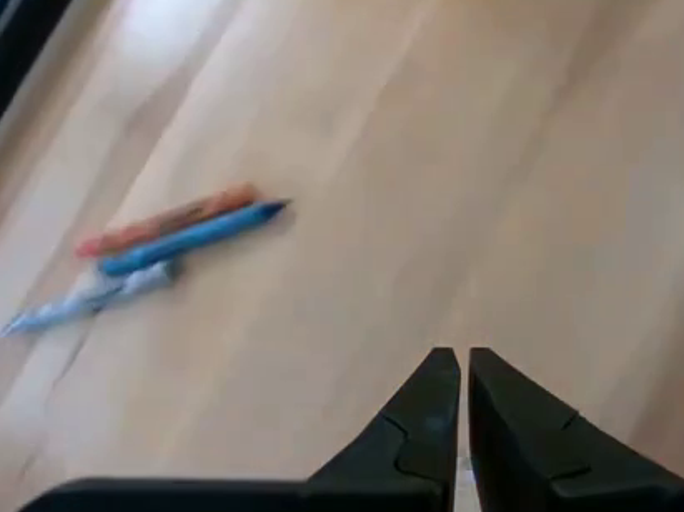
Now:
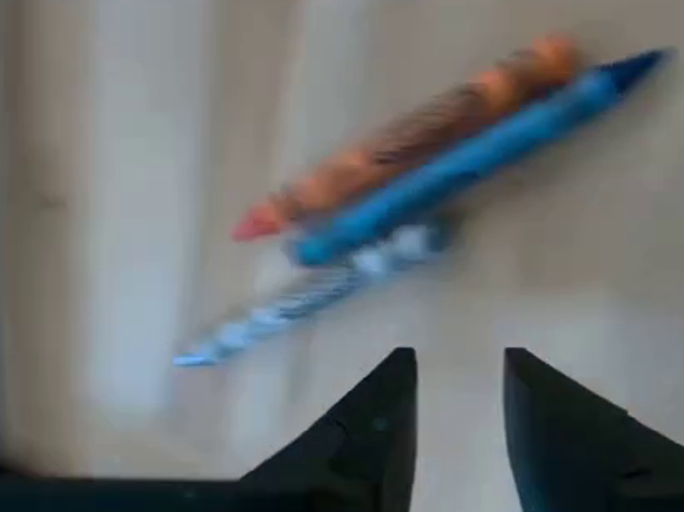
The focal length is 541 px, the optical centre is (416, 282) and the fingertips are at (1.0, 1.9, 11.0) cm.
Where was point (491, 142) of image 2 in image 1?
[208, 227]
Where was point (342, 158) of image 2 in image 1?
[141, 222]
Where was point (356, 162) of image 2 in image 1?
[147, 225]
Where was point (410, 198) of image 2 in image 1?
[166, 247]
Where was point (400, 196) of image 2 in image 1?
[162, 246]
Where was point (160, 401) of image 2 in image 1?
out of view
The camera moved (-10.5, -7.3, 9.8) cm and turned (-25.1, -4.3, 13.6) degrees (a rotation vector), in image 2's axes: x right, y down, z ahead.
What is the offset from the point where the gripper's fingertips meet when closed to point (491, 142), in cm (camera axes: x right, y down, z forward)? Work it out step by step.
Match in image 1: (208, 227)
Lens distortion: small
Corrected for the turn = (208, 227) rotated by (25.1, 4.3, -13.6) degrees = (192, 22)
Shift in x = 192 - 491 = -299 px
Pixels from centre = 192 - 416 = -224 px
Depth = (focal length · move right - pixels from centre · move ahead) / shift = (541 · (-10.5) - (-224) · 9.8) / (-299) = (-5680.5 - (-2195.2)) / (-299) = -3485.3 / (-299) = 11.7 cm
Right of the camera = (x - centre x) · depth / focal length = (491 - 416) · 11.7 / 541 = 1.6 cm
Down from the camera = (y - centre y) · depth / focal length = (142 - 282) · 11.7 / 541 = -3.0 cm
Offset = (right, down, depth) - fingertips = (1.6, -3.0, 11.7) - (1.0, 1.9, 11.0) = (0.6, -4.9, 0.7) cm
If I closed now, would that point be between the fingertips? no
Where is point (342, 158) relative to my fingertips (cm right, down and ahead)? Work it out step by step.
Match in image 1: (141, 222)
Lens distortion: small
Corrected for the turn = (141, 222) rotated by (25.1, 4.3, -13.6) degrees = (123, 36)
Shift in x = 123 - 342 = -219 px
Pixels from centre = 123 - 416 = -293 px
Depth = (focal length · move right - pixels from centre · move ahead) / shift = (541 · (-10.5) - (-293) · 9.8) / (-219) = (-5680.5 - (-2871.4)) / (-219) = -2809.1 / (-219) = 12.8 cm
Right of the camera = (x - centre x) · depth / focal length = (342 - 416) · 12.8 / 541 = -1.8 cm
Down from the camera = (y - centre y) · depth / focal length = (158 - 282) · 12.8 / 541 = -2.9 cm
Offset = (right, down, depth) - fingertips = (-1.8, -2.9, 12.8) - (1.0, 1.9, 11.0) = (-2.8, -4.8, 1.8) cm
If I closed now, would that point be between the fingertips? no
